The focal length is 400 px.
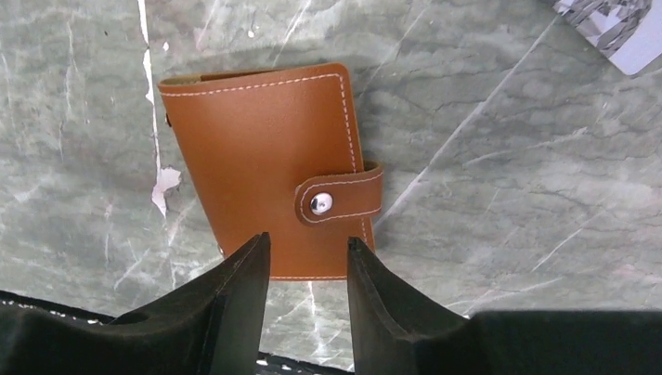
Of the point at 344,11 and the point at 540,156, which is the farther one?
the point at 540,156

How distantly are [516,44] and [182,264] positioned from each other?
200mm

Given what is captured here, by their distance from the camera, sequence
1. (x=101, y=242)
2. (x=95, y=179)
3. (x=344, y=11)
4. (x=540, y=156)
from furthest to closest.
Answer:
(x=101, y=242) → (x=95, y=179) → (x=540, y=156) → (x=344, y=11)

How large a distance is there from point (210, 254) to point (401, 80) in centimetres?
14.1

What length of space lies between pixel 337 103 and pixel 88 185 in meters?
0.146

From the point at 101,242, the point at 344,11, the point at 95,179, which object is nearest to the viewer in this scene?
the point at 344,11

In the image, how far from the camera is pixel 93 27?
16.0 centimetres

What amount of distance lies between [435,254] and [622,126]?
0.094 m

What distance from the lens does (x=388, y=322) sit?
69 mm

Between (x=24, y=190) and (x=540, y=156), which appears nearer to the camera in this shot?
(x=540, y=156)

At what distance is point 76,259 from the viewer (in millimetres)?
242

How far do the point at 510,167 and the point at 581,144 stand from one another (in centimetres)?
2.7

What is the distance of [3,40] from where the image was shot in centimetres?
16.8

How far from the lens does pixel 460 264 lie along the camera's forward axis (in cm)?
20.4

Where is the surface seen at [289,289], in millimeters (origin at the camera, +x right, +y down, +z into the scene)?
(-24, 59, 231)

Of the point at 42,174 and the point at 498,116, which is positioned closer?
the point at 498,116

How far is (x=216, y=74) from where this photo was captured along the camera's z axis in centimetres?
16.2

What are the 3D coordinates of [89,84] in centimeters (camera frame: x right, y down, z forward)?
(-10.7, -4.6, 17.4)

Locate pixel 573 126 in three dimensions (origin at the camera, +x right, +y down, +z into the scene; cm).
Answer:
(9.4, -2.4, 15.8)

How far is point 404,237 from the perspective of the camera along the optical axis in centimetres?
19.9

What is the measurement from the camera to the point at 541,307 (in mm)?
213

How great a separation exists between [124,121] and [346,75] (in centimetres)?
10.9

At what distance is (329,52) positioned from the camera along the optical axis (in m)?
0.154
